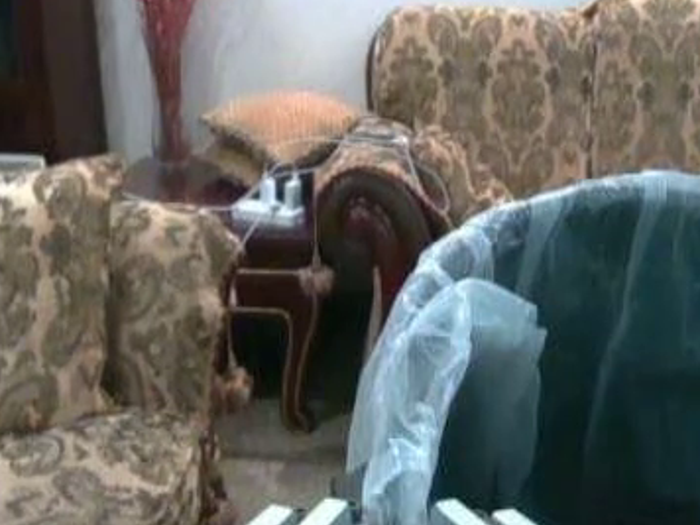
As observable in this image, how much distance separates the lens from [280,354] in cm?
206.6

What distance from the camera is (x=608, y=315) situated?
26.4cm

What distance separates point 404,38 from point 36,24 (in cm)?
131.8

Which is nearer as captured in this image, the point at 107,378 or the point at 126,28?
the point at 107,378

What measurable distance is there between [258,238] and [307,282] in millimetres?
207

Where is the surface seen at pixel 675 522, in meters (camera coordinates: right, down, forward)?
(0.137, 0.082, 0.266)

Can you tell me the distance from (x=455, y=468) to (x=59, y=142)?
8.165ft

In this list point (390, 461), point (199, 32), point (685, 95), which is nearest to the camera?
point (390, 461)

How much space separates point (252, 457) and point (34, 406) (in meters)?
0.897

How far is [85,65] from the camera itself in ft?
8.463

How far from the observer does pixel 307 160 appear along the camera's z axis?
2153 millimetres

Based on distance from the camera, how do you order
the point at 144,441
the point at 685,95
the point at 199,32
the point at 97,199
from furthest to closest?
the point at 199,32, the point at 685,95, the point at 97,199, the point at 144,441

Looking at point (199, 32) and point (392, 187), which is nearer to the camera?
point (392, 187)

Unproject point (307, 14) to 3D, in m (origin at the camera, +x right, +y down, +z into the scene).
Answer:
(-0.172, -0.751, 2.593)

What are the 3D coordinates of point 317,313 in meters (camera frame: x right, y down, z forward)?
(-0.097, 0.113, 1.903)

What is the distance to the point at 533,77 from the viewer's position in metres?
2.255

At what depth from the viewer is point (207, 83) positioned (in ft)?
8.850

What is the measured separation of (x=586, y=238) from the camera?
26.1 centimetres

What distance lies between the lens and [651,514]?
0.882 feet

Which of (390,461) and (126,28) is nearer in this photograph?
(390,461)

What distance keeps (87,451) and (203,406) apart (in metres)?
0.256

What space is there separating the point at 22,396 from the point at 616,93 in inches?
77.90

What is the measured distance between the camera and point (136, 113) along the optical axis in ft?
9.037
